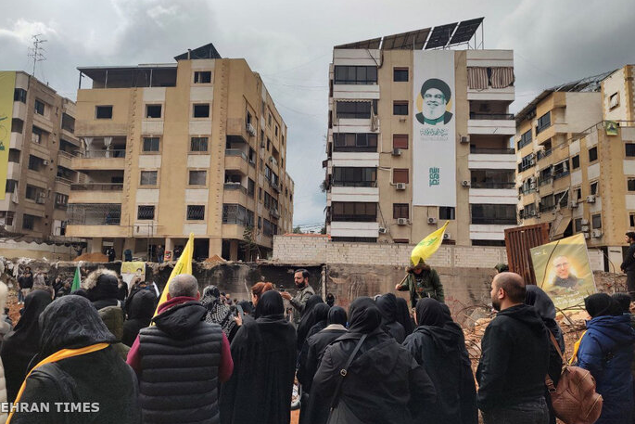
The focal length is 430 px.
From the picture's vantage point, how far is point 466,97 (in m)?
30.3

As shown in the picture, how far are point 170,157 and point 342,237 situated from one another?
13599mm

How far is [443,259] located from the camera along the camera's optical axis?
2410 centimetres

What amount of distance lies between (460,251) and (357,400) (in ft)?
74.8

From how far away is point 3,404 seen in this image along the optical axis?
2.67 meters

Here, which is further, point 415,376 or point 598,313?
point 598,313

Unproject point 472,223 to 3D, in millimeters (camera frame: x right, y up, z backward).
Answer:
(10622, -763, -29507)

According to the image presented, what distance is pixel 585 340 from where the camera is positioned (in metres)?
4.12

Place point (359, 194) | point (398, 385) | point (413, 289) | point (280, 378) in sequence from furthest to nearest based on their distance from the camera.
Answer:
point (359, 194) > point (413, 289) > point (280, 378) > point (398, 385)

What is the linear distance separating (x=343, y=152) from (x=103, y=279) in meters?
26.0

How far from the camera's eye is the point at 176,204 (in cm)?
3018

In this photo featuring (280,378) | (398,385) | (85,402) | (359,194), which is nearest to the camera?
(85,402)

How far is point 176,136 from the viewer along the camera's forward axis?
3087 centimetres

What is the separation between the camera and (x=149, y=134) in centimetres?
3111

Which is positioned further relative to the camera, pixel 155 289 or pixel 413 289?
pixel 155 289

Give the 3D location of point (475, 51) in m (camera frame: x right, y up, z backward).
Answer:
(11.23, 11.43, -30.61)

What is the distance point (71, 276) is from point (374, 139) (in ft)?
67.0

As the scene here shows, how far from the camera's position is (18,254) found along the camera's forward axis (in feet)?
96.2

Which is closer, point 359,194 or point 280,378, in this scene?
point 280,378

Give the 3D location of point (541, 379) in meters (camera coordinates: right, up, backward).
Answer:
(1.69, -1.27, -3.25)

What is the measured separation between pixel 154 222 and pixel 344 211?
13384 millimetres

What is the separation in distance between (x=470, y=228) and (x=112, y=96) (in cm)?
2754

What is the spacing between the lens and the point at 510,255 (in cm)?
1157
